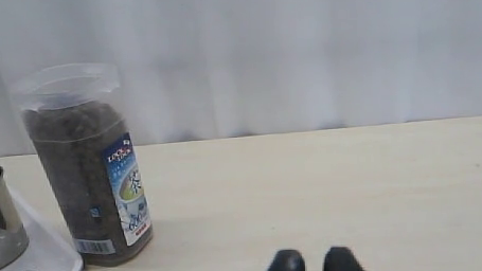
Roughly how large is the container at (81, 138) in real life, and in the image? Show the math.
Physical size ≈ 17.8 cm
Opposite edges: (57, 67), (136, 253)
Apparent size = sqrt((136 - 57)^2 + (253 - 67)^2) = 202 px
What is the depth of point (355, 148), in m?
0.650
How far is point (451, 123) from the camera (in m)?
0.691
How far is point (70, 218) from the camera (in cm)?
46.2
